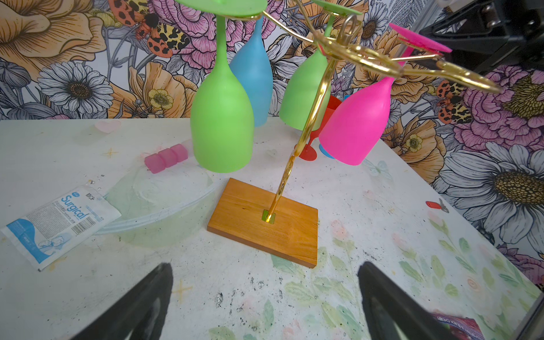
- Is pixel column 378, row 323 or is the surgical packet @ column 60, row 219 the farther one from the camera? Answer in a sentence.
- From the camera's viewpoint, the farther of pixel column 378, row 323 and the surgical packet @ column 60, row 219 is the surgical packet @ column 60, row 219.
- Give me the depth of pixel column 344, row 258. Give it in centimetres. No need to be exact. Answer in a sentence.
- Seen from the camera, pixel column 344, row 258 lies at a depth of 41 centimetres.
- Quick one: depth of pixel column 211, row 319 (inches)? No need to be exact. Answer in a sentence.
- Relative to the camera, pixel column 211, row 319 sits at a depth of 11 inches.
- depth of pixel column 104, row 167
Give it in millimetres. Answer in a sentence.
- The range from the camera to pixel column 104, row 167 is 397 millimetres.
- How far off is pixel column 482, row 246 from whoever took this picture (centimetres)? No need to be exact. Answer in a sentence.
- From the lens, pixel column 482, row 246 is about 55 centimetres away.
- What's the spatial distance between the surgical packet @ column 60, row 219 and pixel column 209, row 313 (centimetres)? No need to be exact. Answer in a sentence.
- Between the surgical packet @ column 60, row 219 and pixel column 209, row 313, the distance is 28 centimetres.
